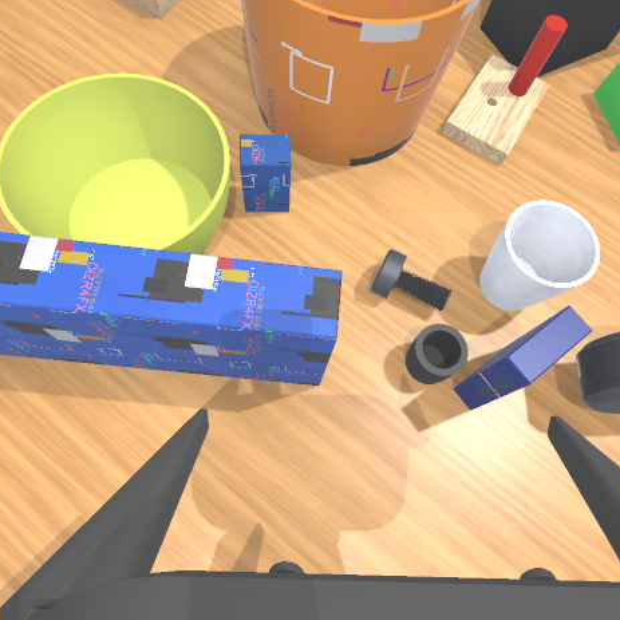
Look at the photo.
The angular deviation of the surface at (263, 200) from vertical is 0°.
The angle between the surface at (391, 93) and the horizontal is 86°.
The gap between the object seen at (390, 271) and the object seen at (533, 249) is 2.6 cm.
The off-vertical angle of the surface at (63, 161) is 16°.
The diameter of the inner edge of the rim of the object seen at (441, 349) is 2.3 cm.
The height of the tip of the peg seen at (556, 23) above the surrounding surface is 5.9 cm.
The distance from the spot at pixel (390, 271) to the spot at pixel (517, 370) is 10.0 cm.
